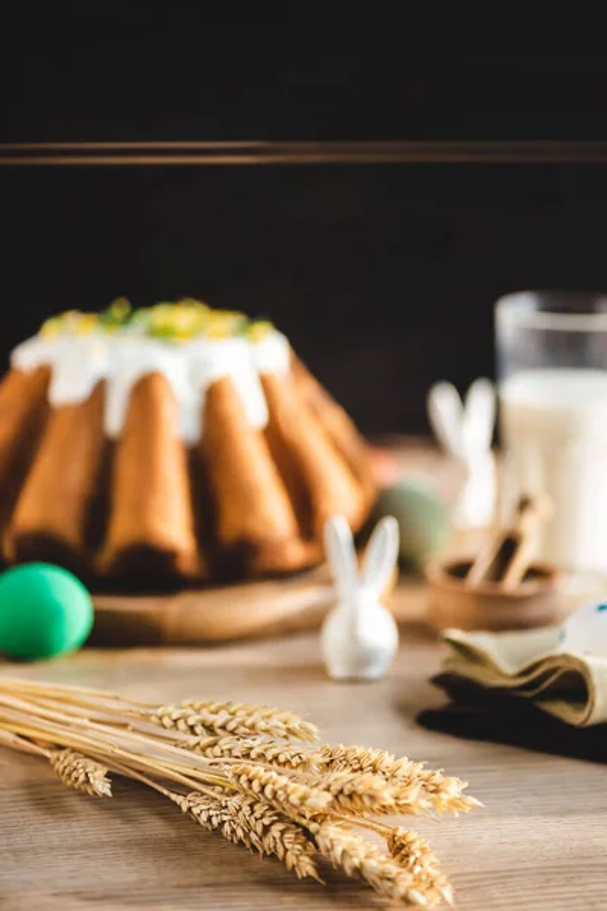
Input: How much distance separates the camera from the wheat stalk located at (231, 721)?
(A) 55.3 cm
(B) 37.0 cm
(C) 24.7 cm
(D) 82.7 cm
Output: (D) 82.7 cm
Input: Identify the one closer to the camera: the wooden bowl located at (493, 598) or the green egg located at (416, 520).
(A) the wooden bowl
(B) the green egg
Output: (A) the wooden bowl
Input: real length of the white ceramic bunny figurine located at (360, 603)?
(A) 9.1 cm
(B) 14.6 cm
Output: (A) 9.1 cm
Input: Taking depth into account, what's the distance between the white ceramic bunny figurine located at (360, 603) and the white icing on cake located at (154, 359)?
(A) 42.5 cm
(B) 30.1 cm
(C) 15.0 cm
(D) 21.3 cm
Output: (D) 21.3 cm
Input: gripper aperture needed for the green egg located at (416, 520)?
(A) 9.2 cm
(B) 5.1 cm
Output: (B) 5.1 cm
